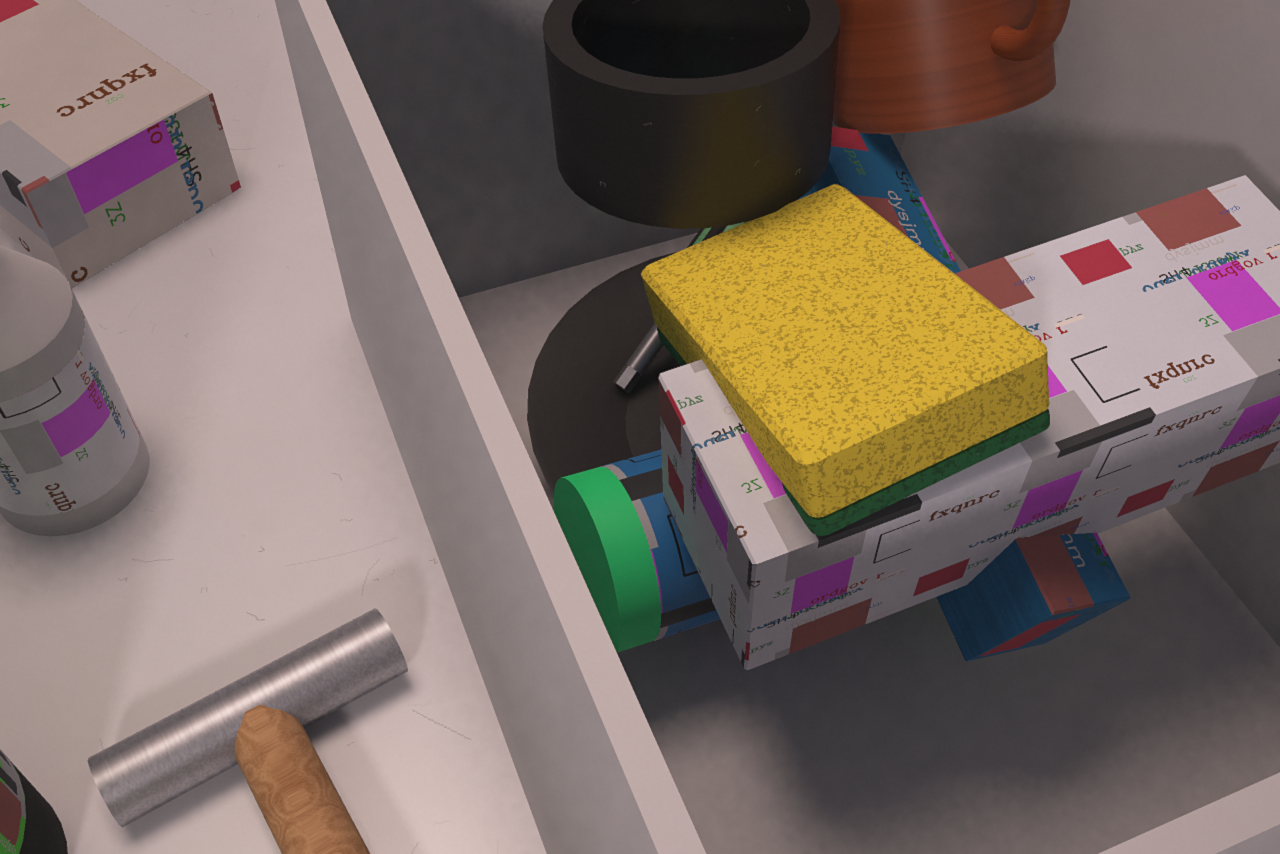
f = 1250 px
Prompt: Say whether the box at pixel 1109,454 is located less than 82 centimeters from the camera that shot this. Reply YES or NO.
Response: YES

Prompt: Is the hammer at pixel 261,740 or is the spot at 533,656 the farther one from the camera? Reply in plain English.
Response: The hammer at pixel 261,740 is further.

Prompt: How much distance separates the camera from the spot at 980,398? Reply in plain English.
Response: Depth: 32.2 centimeters.

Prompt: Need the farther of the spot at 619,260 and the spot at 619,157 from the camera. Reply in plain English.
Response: The spot at 619,260 is further away.

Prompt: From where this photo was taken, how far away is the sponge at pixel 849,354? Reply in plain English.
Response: Somewhere near 33.9 centimeters.

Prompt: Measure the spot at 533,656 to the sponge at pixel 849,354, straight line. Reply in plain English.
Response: About 11.8 centimeters apart.

